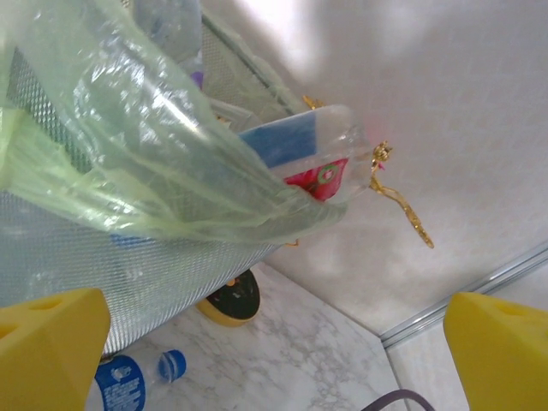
Horizontally speaking, does the pale green bag near [128, 171] need to move left or right to be in the middle of the image?

right

The pale green bag near [128, 171] stays where it is. Does the red label near [318, 181] need to be moved left or right to reach it?

left

Which vertical image direction gets the gripper lined up with the pale green bag near [128, 171]?

up

